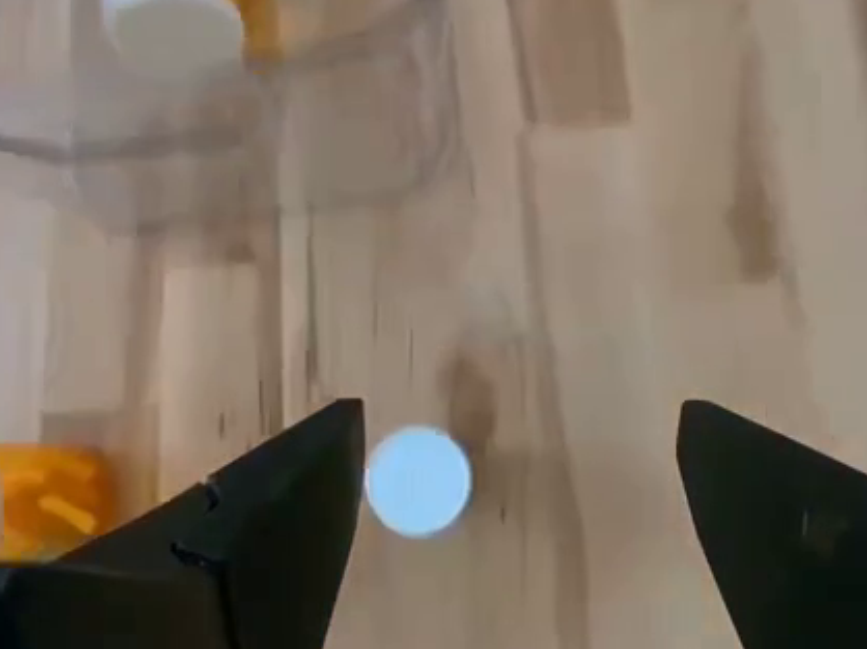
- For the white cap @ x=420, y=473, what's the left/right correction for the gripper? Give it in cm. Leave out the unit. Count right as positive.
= -2.4
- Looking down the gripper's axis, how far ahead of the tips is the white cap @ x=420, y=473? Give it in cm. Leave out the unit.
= 4.8
